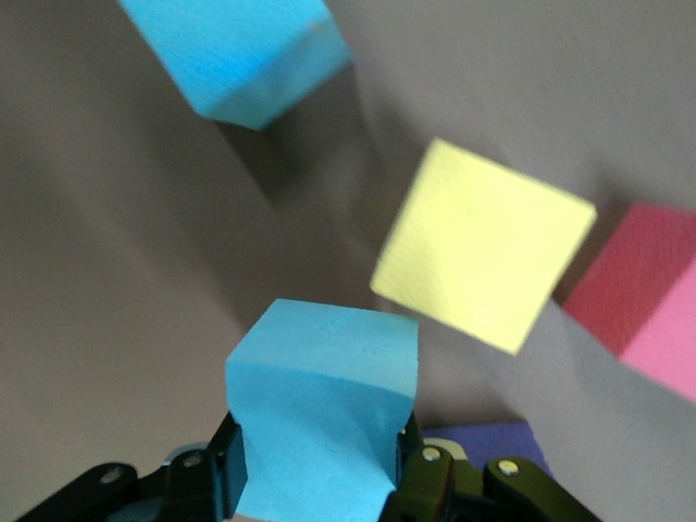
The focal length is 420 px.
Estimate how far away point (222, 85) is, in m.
0.146
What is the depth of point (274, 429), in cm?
13.1
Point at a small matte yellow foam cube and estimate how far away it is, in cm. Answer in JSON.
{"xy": [484, 239], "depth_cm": 14.5}
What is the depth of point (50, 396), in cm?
25.7
